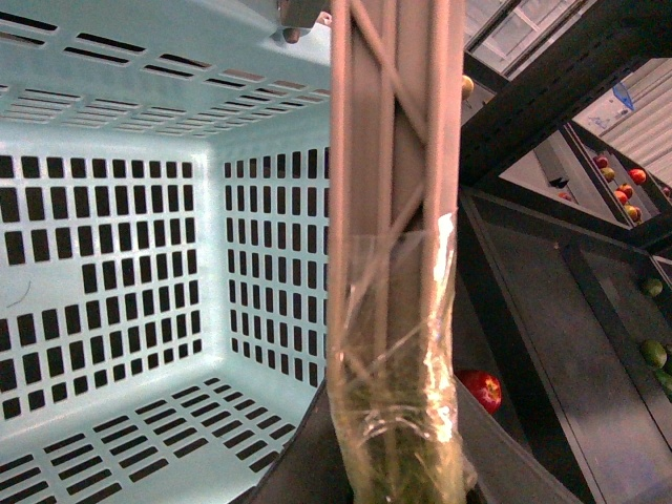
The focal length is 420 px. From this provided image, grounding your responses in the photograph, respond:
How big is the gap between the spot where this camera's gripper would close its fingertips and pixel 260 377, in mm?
263

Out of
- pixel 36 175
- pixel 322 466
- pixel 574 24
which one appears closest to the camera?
pixel 322 466

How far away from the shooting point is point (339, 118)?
68 millimetres

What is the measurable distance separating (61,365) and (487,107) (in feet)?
2.991

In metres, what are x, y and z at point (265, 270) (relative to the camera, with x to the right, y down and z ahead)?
(-0.057, 0.011, 0.339)

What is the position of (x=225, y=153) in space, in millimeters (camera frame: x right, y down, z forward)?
(-90, -84, 339)

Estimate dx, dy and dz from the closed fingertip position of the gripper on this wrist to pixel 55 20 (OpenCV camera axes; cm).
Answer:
(-9.8, -9.7, 3.1)

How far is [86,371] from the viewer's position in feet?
1.008

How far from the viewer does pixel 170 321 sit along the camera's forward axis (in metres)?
0.352

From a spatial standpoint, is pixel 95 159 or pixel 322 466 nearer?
pixel 322 466

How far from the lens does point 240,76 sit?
0.198m

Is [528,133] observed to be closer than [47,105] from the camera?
No

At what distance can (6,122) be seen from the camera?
0.780 feet

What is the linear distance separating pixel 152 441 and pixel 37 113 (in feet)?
0.698

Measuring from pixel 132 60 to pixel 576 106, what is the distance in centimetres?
88.3

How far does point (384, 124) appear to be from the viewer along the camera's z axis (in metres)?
0.067

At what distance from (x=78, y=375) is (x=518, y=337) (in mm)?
731

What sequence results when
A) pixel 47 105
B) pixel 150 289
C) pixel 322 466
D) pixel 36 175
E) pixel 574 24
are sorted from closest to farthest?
pixel 322 466, pixel 47 105, pixel 36 175, pixel 150 289, pixel 574 24

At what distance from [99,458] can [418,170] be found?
296mm

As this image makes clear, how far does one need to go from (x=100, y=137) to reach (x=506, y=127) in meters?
0.824

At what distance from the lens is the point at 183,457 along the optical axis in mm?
271

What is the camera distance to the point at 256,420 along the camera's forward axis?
1.016 feet

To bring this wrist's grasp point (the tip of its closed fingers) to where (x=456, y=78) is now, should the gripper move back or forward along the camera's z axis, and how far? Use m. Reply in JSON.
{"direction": "back", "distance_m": 0.036}

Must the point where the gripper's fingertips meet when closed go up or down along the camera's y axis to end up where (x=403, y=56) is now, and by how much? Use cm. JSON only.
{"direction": "up", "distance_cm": 5.3}

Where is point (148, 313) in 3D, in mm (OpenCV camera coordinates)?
(-152, 46, 338)

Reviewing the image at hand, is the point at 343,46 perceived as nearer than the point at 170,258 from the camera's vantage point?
Yes

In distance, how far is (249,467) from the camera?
267 millimetres
